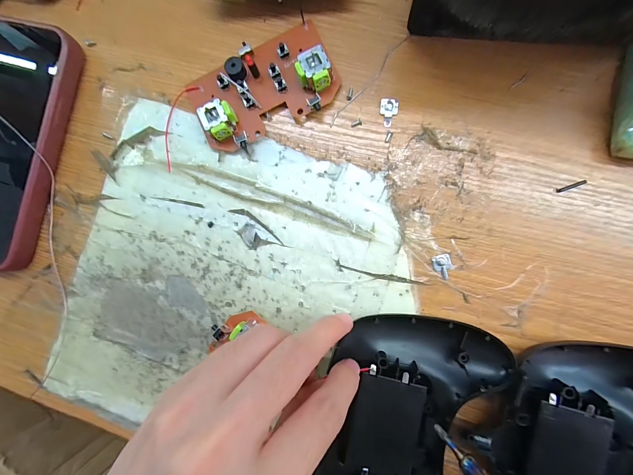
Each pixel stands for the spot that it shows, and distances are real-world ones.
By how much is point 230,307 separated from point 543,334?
182 millimetres

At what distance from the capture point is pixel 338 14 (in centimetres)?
18.6

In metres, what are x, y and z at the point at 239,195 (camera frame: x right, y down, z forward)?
(-0.049, -0.027, 0.186)

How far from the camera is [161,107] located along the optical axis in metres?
0.198

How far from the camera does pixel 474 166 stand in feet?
0.568

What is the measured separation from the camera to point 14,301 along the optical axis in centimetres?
20.4

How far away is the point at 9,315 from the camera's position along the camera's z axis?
20.3cm

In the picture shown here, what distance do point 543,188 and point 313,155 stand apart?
0.134m

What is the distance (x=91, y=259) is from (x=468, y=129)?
0.254 metres

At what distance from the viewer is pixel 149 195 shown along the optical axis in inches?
7.66

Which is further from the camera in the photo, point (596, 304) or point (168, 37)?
point (168, 37)

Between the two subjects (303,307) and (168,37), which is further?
(168,37)

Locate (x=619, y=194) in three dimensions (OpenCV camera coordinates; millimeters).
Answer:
(167, -24, 163)

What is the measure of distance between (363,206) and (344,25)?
116 mm

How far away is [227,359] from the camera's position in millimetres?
116

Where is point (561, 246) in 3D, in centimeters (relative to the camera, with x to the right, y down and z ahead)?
(13.7, 0.5, 16.5)

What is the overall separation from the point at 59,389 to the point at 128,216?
0.122m

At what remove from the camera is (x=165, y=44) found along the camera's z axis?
0.659 ft

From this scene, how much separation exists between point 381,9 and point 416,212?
0.128 meters

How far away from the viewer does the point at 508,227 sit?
0.169m

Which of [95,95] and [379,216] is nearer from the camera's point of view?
[379,216]
